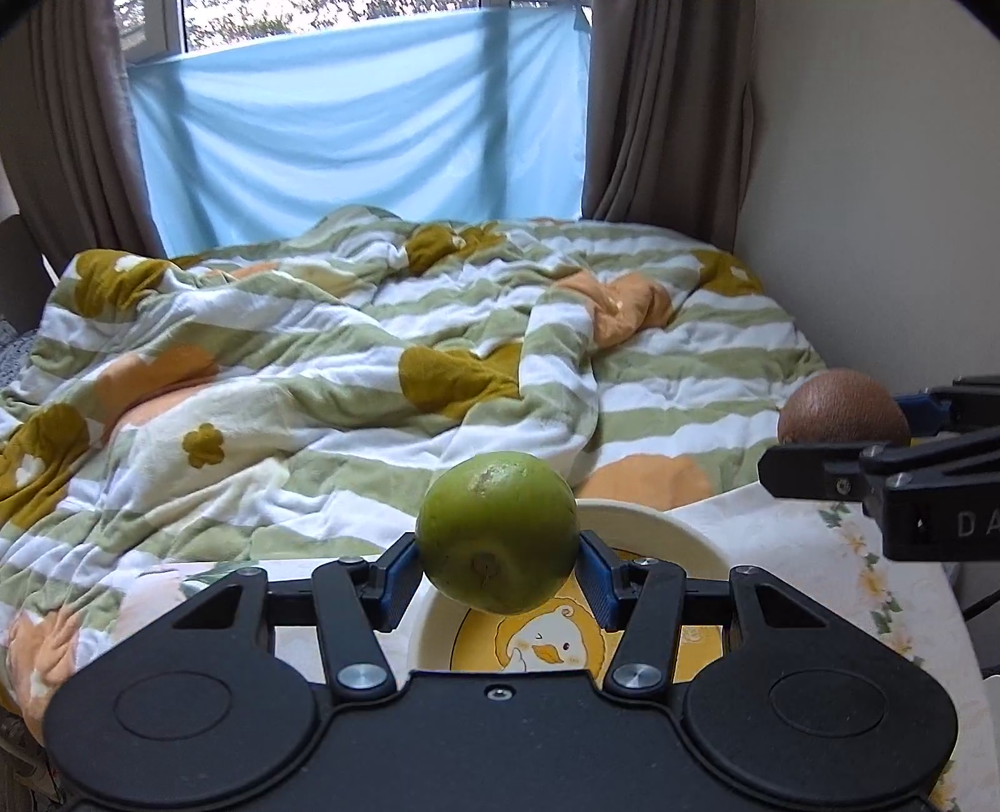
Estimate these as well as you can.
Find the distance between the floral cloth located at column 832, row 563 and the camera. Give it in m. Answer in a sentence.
The camera sees the floral cloth located at column 832, row 563 at a depth of 0.270 m.
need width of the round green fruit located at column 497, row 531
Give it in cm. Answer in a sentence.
The round green fruit located at column 497, row 531 is approximately 4.5 cm in width.
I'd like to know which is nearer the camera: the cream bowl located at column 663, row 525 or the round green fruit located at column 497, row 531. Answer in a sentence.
Looking at the cream bowl located at column 663, row 525 and the round green fruit located at column 497, row 531, the camera sits closer to the round green fruit.
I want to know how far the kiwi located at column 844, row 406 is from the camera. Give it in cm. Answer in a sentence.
The kiwi located at column 844, row 406 sits 12.0 cm from the camera.
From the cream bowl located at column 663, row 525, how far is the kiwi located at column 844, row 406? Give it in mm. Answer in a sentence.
From the cream bowl located at column 663, row 525 to the kiwi located at column 844, row 406 it is 157 mm.
